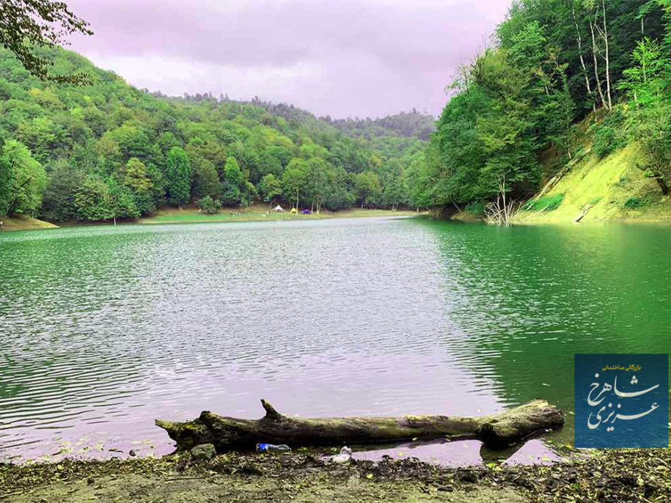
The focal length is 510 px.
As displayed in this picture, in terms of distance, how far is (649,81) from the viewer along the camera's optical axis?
43506 mm

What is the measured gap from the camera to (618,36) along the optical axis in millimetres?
56345

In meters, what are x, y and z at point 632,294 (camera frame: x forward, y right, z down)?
(15.52, 8.93, 1.29)

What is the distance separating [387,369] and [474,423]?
3066 millimetres

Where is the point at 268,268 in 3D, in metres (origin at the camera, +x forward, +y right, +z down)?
(25.89, -3.46, 0.88)

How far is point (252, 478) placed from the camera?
5.43m

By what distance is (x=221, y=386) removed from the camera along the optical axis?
9.08 meters

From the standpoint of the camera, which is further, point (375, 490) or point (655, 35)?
point (655, 35)

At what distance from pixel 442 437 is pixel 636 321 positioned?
27.0 ft

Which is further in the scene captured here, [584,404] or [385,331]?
[385,331]

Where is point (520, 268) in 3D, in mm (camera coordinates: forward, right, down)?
(21960, 7910, 741)

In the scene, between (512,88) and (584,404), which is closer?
(584,404)

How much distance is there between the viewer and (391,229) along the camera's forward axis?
60564mm

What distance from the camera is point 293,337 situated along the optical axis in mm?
12376

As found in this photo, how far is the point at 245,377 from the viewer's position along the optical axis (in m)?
9.50

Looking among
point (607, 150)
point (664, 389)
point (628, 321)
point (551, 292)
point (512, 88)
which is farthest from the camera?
point (512, 88)

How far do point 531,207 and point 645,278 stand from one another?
133ft

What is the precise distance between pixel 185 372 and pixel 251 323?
4.07 m

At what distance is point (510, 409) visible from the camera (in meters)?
7.26

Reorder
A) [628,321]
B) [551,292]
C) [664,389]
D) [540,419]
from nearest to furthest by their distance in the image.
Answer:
1. [540,419]
2. [664,389]
3. [628,321]
4. [551,292]

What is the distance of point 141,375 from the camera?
9.67 m

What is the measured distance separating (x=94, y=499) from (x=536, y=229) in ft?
140

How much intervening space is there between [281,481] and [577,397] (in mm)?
5069
